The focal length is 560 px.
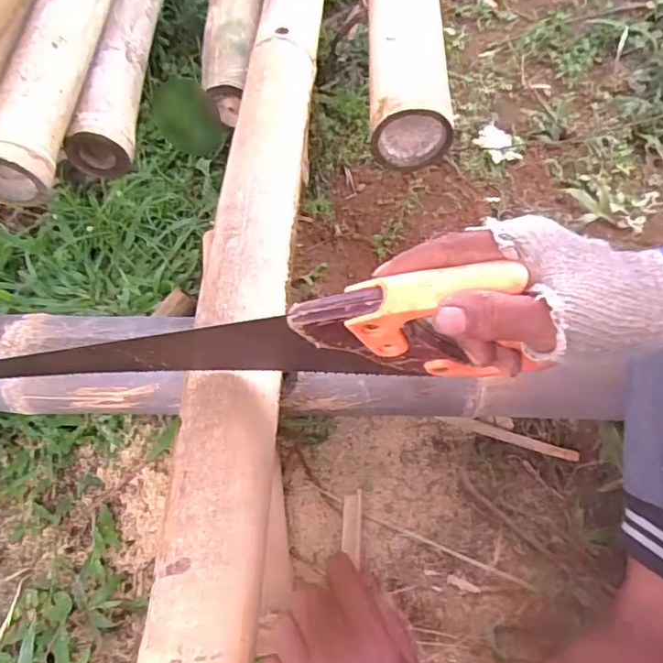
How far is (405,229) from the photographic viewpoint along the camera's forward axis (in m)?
0.777

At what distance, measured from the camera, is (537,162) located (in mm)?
836

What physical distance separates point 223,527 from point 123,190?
545 mm

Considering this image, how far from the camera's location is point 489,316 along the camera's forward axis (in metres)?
0.291

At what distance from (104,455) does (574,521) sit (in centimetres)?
51.0

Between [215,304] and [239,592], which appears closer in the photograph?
[239,592]

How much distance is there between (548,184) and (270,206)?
1.557 feet

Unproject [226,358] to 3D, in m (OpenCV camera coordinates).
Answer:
(-0.080, 0.020, 0.423)

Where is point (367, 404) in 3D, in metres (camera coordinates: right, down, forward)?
(0.033, 0.068, 0.520)

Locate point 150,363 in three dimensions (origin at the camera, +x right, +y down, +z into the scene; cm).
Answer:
(-14.1, 2.5, 43.2)

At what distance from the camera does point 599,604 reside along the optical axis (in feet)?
1.664

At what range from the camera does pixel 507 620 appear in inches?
20.09

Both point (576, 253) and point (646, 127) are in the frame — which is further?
point (646, 127)

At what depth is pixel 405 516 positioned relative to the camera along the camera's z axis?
571mm

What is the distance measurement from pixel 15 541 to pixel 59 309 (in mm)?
279

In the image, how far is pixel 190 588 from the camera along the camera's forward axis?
36.7 cm

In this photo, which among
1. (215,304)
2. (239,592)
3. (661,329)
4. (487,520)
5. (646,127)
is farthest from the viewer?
(646,127)

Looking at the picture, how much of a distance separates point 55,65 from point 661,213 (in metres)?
0.779

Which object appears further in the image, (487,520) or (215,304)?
(487,520)

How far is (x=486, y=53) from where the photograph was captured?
973mm

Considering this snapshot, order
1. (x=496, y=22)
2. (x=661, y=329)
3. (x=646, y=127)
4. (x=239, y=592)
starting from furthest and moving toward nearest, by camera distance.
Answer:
(x=496, y=22)
(x=646, y=127)
(x=239, y=592)
(x=661, y=329)

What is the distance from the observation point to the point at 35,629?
52.7 centimetres

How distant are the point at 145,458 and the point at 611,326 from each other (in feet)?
1.698
